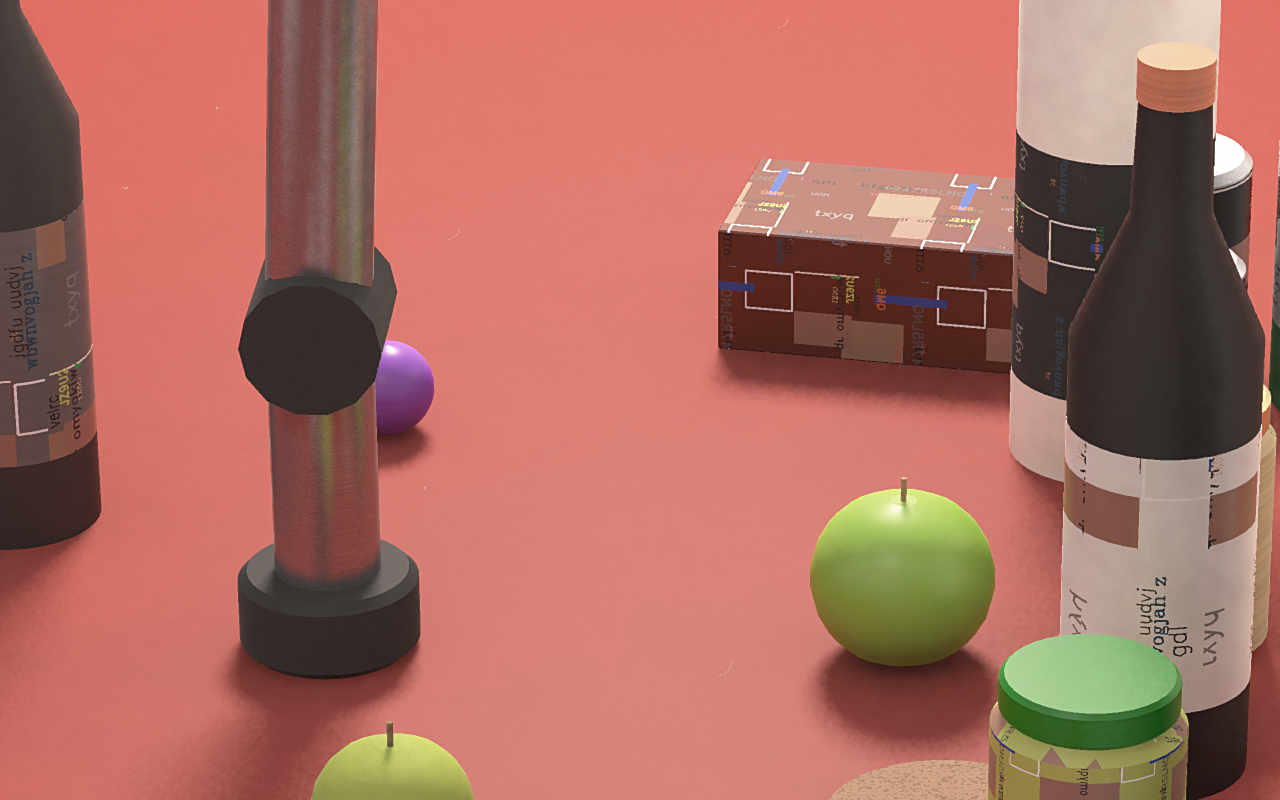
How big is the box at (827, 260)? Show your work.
Physical size ≈ 14.0 cm
Opposite edges: (718, 252), (1012, 276)
Size in the image = √((1012 − 718)² + (276 − 252)²) = 295 px
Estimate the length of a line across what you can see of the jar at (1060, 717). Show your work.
Physical size ≈ 7.1 cm
Opposite edges: (990, 717), (1186, 717)
Size in the image = 1186 − 990 = 196 px
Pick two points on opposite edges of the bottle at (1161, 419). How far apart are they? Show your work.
Physical size ≈ 7.5 cm
Opposite edges: (1066, 415), (1261, 424)
Size in the image = √((1261 − 1066)² + (424 − 415)²) = 195 px
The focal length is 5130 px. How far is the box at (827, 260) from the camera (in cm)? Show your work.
Depth = focal length × physical size / size in the image = 5130 × 14.0 / 295 = 243.5 cm
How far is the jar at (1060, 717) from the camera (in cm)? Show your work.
Depth = focal length × physical size / size in the image = 5130 × 7.1 / 196 = 185.8 cm
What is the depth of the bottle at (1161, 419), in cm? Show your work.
Depth = focal length × physical size / size in the image = 5130 × 7.5 / 195 = 197.3 cm
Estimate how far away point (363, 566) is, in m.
2.134
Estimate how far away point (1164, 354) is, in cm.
195.4
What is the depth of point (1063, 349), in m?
2.277
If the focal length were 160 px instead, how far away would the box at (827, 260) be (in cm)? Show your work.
Depth = focal length × physical size / size in the image = 160 × 14.0 / 295 = 7.6 cm
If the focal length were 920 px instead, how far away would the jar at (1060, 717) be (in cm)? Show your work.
Depth = focal length × physical size / size in the image = 920 × 7.1 / 196 = 33.3 cm
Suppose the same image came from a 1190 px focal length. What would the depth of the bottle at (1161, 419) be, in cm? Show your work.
Depth = focal length × physical size / size in the image = 1190 × 7.5 / 195 = 45.8 cm
